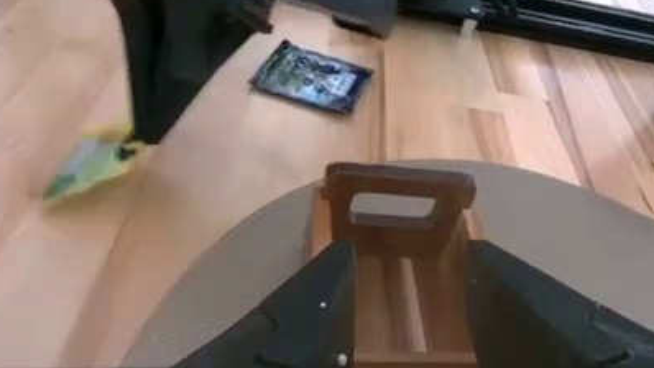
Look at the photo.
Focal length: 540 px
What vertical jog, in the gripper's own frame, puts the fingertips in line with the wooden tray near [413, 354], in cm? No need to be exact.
8 down
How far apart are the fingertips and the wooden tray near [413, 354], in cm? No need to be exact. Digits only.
10
